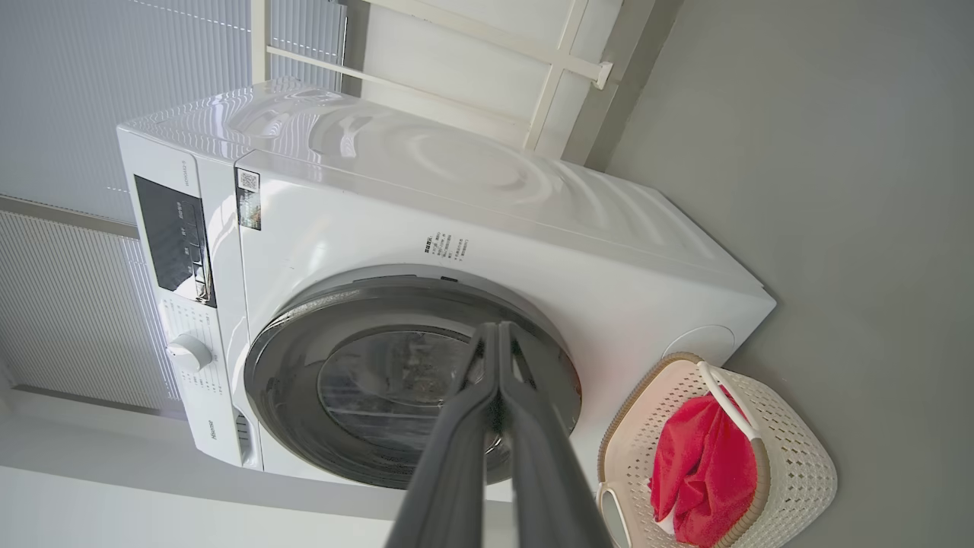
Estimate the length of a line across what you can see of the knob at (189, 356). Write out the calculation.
Real size ≈ 5.5 cm
Opposite edges: (176, 338), (200, 370)
Size in pixels = sqrt((200 - 176)^2 + (370 - 338)^2) = 40 px
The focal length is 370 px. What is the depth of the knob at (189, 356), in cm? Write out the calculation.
Depth = focal length * real size / size in pixels = 370 * 5.5 / 40 = 50.9 cm
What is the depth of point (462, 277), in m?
0.463
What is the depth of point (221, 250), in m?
0.451
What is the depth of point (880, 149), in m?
0.443
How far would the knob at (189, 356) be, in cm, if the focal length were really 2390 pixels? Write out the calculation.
Depth = focal length * real size / size in pixels = 2390 * 5.5 / 40 = 328.6 cm
